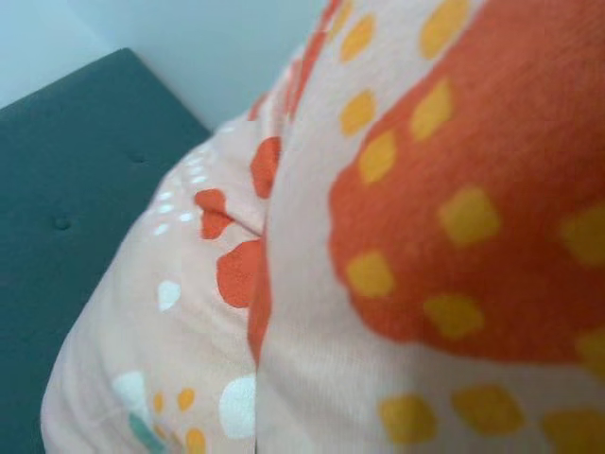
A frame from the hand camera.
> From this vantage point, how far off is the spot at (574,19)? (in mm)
71
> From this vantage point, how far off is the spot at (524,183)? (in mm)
73
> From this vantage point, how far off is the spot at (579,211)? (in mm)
87
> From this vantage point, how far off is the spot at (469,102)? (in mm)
77
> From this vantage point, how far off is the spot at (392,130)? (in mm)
87
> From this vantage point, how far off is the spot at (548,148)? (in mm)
72
